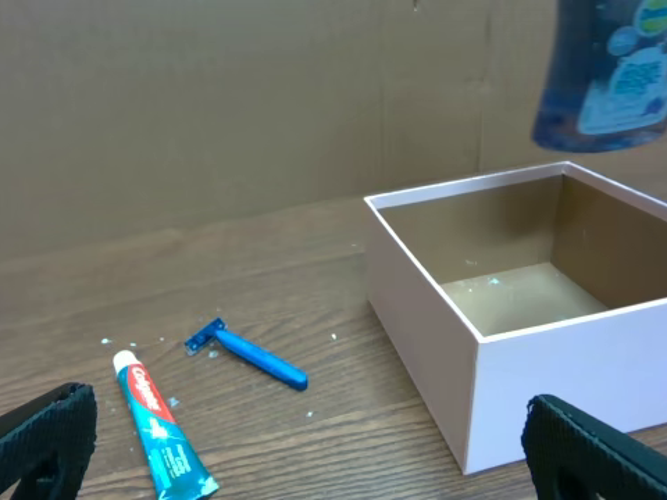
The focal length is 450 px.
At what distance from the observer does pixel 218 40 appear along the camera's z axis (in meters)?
0.509

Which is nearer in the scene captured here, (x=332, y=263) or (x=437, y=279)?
(x=437, y=279)

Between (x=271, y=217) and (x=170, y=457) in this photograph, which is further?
(x=271, y=217)

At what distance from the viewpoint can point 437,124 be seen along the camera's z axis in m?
0.628

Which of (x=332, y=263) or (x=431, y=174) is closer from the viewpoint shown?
(x=332, y=263)

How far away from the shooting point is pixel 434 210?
38.9 centimetres

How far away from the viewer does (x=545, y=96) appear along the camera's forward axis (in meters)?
0.299

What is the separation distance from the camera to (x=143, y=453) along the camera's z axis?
28.9 cm

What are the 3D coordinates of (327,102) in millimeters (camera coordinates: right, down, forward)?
(-9, -188, 575)

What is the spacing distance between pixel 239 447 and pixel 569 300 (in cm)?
29.7

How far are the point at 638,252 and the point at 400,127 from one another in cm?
35.1

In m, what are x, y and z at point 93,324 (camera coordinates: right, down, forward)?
(-0.232, 0.072, 0.421)

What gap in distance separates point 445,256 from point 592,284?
0.122 meters

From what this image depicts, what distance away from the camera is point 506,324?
0.376m

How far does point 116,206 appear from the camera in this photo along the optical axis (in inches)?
22.31

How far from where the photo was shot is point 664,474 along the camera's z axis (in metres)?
0.064

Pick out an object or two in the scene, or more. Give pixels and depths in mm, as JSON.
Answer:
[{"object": "blue bottle", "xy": [619, 70], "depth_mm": 263}]

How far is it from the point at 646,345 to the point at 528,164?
506 mm
